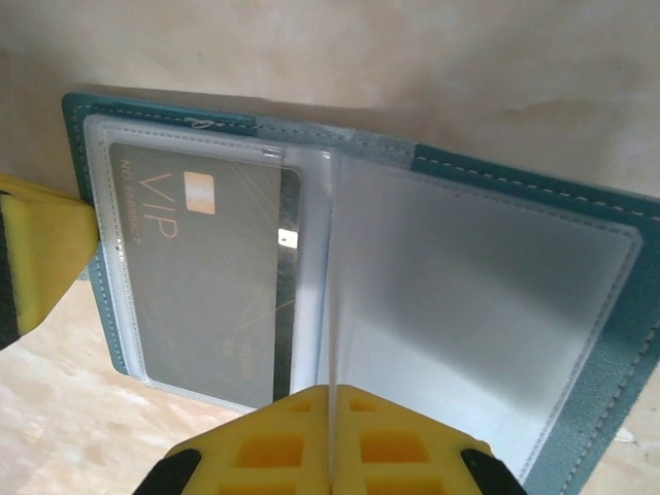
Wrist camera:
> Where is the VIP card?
In the left clear sleeve
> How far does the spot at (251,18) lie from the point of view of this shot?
9.9 centimeters
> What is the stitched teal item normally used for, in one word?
Storage
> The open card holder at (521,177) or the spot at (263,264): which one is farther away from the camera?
The spot at (263,264)
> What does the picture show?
Yellow gripper fingers reach over an open teal card holder with clear plastic sleeves and a dark card, lying on a light mottled surface.
